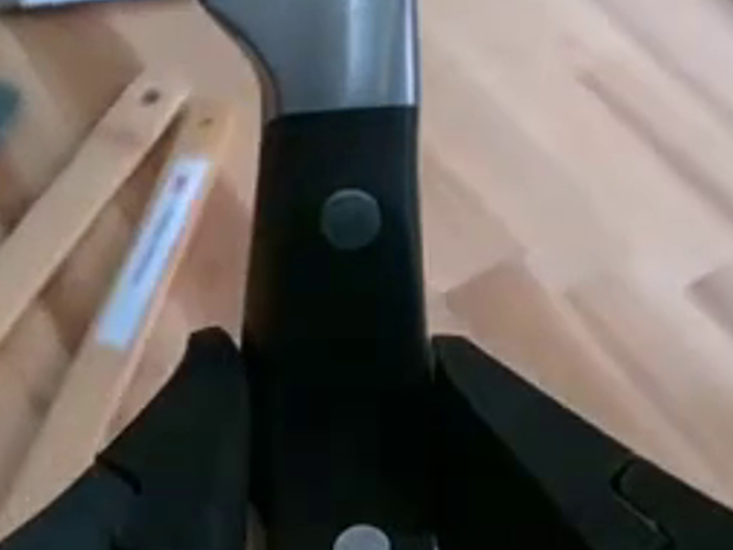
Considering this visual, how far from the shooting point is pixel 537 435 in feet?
0.267

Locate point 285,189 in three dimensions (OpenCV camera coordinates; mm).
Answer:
(-8, -9, 94)

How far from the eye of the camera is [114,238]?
35.0cm

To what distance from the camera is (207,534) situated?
6.4cm

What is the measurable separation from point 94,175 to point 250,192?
62 mm

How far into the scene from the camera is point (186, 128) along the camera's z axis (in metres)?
0.385

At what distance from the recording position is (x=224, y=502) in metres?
0.072

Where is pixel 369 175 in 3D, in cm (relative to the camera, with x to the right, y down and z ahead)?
(0.0, -1.0, 9.4)

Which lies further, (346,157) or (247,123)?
(247,123)

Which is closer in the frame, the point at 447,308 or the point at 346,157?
the point at 346,157

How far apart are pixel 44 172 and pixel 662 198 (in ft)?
0.847

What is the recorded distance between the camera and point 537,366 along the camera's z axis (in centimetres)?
35.7

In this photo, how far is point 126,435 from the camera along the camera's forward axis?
0.255 feet

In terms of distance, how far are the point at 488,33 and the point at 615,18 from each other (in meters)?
0.070

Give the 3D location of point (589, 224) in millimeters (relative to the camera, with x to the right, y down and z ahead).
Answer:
(91, -22, 401)

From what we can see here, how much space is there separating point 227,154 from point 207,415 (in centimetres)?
31.0

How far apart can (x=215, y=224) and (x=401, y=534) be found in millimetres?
279

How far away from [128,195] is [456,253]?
0.131 meters

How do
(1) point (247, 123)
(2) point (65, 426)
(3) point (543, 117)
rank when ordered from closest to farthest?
(2) point (65, 426) → (1) point (247, 123) → (3) point (543, 117)

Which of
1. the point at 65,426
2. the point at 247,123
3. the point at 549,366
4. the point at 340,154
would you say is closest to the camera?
the point at 340,154

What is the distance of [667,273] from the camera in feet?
1.293

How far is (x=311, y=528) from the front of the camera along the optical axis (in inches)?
3.70

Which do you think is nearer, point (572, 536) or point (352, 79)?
point (572, 536)
